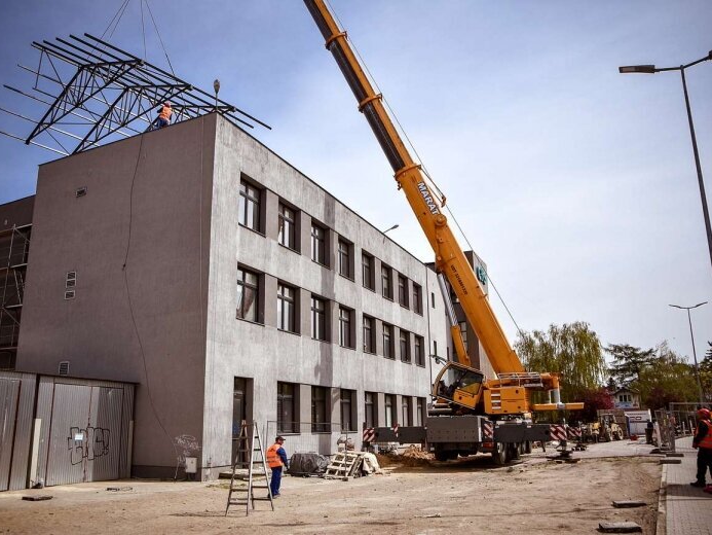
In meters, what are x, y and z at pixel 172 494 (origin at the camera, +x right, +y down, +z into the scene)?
(-4.41, 5.43, 14.22)

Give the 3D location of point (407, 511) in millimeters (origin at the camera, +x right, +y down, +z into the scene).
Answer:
(947, 4508, 11057)

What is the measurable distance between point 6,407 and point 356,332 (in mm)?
15718

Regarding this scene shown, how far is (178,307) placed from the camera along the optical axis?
1845 cm

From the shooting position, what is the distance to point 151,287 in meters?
19.1

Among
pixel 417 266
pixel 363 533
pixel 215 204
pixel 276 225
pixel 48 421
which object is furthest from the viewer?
pixel 417 266

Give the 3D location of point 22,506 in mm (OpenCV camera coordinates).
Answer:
(-6789, 4857, 11980)

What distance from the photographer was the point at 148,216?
19930 millimetres

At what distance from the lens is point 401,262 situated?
34542mm

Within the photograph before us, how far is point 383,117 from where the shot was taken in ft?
75.5

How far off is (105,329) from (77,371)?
68.5 inches

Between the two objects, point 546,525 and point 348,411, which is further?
point 348,411

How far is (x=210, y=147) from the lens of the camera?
19499 mm

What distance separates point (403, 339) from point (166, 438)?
18.3 m

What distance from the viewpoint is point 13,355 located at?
23.9 meters

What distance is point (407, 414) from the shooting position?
32.9 meters

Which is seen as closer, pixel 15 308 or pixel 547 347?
pixel 15 308

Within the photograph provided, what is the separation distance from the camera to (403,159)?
2311 cm

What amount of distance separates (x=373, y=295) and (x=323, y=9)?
1368 cm

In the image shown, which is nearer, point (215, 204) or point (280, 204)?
point (215, 204)

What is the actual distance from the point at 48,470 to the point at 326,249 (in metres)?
14.4

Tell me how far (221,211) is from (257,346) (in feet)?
15.5

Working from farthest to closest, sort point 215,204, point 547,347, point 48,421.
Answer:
point 547,347, point 215,204, point 48,421
